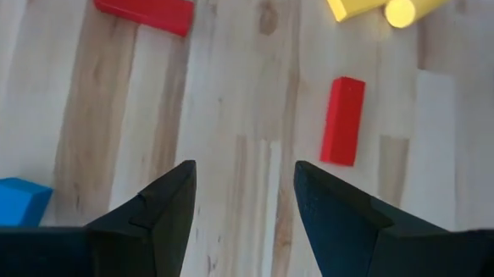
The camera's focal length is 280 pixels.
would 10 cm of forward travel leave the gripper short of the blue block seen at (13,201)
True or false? False
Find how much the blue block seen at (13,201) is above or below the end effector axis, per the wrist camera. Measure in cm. Down by 5 cm
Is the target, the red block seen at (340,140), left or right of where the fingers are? Right
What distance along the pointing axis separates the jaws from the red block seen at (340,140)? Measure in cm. 12 cm
